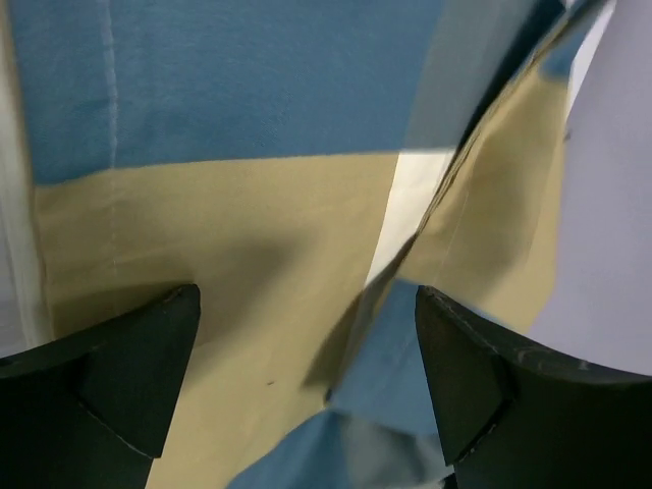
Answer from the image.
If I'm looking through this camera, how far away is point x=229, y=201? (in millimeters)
It's roughly 140 millimeters from the lens.
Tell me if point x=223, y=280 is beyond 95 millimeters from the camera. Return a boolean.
true
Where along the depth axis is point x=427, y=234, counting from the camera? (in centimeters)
It's about 28.2 centimeters away.
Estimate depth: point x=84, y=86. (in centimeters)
Roughly 9.2 centimeters.
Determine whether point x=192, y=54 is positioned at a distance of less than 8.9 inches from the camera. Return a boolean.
true
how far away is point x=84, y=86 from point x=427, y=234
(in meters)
~0.233 meters
